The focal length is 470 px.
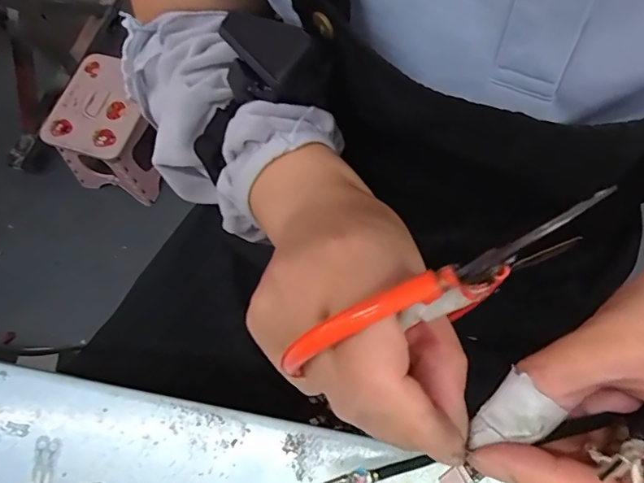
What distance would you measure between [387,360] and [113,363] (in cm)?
36.9

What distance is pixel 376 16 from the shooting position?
0.673 ft

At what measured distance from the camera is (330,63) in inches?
8.73

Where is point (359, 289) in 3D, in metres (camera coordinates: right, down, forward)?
(0.011, 0.014, 0.138)

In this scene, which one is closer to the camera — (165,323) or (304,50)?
(304,50)

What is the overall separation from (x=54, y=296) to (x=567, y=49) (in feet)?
3.458

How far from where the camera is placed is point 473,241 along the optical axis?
13.50 inches

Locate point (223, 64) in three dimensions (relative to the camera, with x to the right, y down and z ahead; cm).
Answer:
(-5.2, -9.4, 25.0)

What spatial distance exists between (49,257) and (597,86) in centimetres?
103.4

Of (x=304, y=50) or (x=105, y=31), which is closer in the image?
(x=304, y=50)

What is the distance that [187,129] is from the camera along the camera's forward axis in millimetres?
252

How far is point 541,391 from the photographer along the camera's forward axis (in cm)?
14.0

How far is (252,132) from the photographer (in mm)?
221

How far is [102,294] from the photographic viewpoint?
1.033 m

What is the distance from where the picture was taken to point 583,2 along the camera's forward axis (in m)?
0.182

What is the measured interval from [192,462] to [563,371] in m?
0.153

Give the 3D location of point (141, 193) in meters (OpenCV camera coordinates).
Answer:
(-0.393, -0.104, 1.034)

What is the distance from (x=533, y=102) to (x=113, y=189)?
1019mm

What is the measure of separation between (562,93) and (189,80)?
0.180 metres

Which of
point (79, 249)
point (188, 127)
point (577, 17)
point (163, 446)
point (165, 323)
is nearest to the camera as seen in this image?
point (577, 17)

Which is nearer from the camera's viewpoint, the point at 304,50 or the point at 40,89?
the point at 304,50

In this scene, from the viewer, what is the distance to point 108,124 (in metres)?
0.932

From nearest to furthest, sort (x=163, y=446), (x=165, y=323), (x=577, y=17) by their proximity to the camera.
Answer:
(x=577, y=17), (x=163, y=446), (x=165, y=323)
